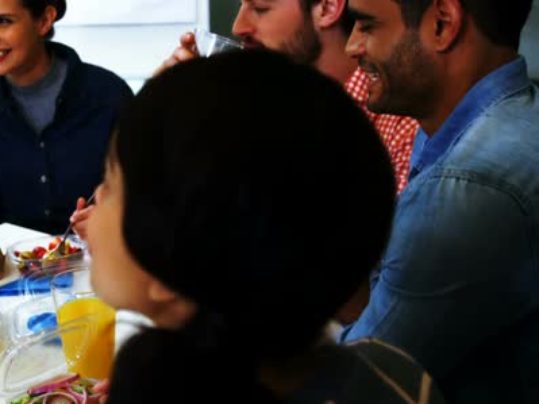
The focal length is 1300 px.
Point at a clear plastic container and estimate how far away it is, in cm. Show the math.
Location: (30, 301)
Endpoints: (6, 333), (72, 261)
Size in pixels = √((72 - 6)² + (333 - 261)²) = 98 px
True size ≈ 13.0 cm
Depth = focal length × true size / size in pixels = 1300 × 13.0 / 98 = 172.4 cm
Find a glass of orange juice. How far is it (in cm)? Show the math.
Location: (84, 310)
Endpoints: (69, 269), (100, 379)
Size in pixels = √((100 - 69)² + (379 - 269)²) = 114 px
True size ≈ 13.7 cm
Depth = focal length × true size / size in pixels = 1300 × 13.7 / 114 = 156.2 cm
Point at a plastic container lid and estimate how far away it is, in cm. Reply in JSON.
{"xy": [41, 357], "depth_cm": 153.1}
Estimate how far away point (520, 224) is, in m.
1.465
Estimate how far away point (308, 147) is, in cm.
105.9
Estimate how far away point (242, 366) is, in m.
1.103
